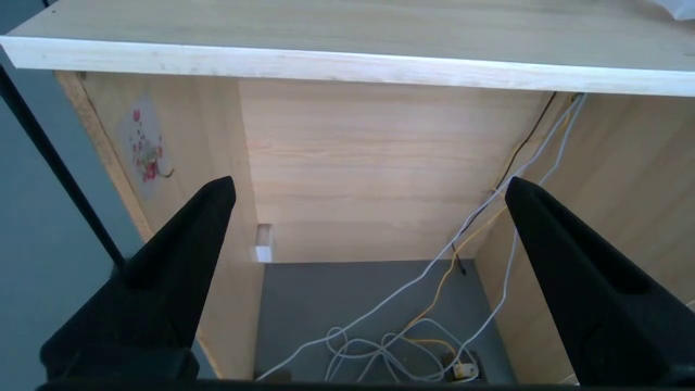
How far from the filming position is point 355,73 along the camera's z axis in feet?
0.785

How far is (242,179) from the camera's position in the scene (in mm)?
771

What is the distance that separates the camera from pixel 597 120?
0.710 metres

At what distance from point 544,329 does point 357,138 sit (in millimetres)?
660

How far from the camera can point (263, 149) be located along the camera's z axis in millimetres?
811

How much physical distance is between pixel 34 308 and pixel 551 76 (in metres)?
1.423

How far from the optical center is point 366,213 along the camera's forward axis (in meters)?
1.011

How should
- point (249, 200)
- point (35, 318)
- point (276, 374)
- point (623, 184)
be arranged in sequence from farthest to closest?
point (35, 318) → point (276, 374) → point (249, 200) → point (623, 184)

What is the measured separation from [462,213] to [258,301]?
0.641 metres

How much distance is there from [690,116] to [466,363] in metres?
0.765

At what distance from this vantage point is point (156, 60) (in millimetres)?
229

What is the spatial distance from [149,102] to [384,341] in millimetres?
901

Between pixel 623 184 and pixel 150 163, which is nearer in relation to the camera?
pixel 150 163

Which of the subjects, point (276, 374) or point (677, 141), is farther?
point (276, 374)

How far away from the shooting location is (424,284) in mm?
1145

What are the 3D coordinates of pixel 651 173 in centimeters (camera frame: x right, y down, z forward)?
(53.8, -6.1, 61.6)

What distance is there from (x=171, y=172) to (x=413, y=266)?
0.919 metres

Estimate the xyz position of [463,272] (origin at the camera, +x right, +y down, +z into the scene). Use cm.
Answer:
(39.8, 21.1, 117.9)

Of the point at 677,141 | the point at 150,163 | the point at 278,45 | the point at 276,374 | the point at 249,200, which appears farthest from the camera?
the point at 276,374

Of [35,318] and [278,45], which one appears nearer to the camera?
[278,45]

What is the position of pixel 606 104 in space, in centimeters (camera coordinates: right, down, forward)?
(51.7, -20.2, 69.0)

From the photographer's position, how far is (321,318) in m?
1.062

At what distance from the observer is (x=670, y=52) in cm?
26.1
